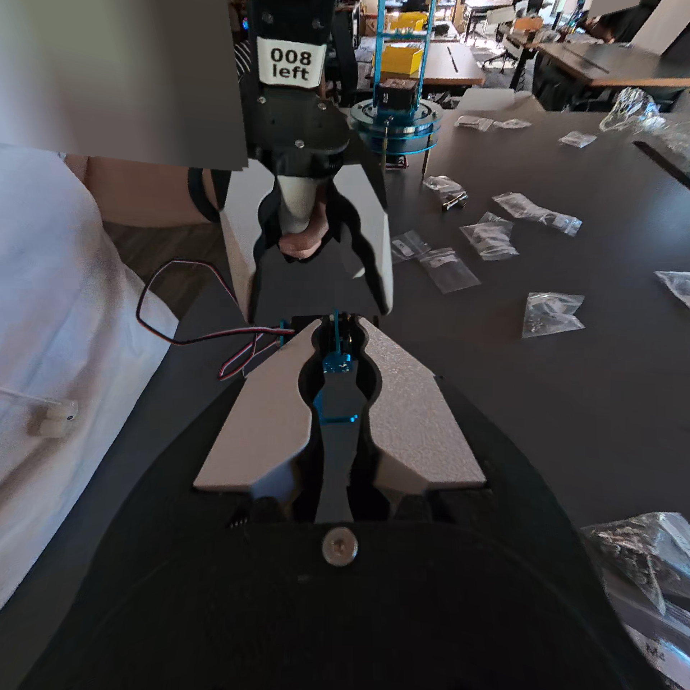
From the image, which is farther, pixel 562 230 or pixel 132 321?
pixel 562 230

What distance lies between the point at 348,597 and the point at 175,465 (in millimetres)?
48

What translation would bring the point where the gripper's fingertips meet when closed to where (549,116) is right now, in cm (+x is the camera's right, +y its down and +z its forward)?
(40.5, -43.7, 41.8)

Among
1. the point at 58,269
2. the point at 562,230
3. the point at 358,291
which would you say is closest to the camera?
the point at 58,269

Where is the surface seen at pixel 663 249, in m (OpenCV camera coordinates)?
(0.345, -0.103, 0.313)

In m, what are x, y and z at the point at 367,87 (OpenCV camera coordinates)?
(0.203, -2.296, 2.578)

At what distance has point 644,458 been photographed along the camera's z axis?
0.608 feet

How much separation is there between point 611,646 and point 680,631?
0.174 m

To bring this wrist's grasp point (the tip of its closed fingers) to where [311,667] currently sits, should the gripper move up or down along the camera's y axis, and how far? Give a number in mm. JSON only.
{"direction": "down", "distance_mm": 56}

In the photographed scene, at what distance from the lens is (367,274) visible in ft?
0.591

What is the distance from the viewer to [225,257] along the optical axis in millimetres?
312

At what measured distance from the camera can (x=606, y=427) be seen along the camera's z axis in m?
0.198

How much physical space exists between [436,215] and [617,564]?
34.8 centimetres

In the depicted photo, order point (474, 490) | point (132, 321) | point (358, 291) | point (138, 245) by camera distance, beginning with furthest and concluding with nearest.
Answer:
point (138, 245), point (358, 291), point (132, 321), point (474, 490)

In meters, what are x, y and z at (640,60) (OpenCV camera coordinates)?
(2.146, -2.068, 2.104)

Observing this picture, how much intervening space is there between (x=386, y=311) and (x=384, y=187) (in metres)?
0.085

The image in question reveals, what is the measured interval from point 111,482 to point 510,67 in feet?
21.650

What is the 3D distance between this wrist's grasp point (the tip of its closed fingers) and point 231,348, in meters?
0.131

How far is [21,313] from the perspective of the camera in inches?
5.76

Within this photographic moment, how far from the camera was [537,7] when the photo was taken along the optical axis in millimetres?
3991

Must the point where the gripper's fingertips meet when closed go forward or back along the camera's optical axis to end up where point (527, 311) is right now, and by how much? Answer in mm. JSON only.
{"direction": "forward", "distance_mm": 108}

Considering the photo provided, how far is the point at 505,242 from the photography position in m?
0.322

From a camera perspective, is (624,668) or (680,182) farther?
(680,182)

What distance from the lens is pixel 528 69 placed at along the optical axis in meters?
3.592

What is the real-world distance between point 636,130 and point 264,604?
82.1 centimetres

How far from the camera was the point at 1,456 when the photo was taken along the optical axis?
5.41 inches

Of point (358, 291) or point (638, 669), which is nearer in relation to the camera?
point (638, 669)
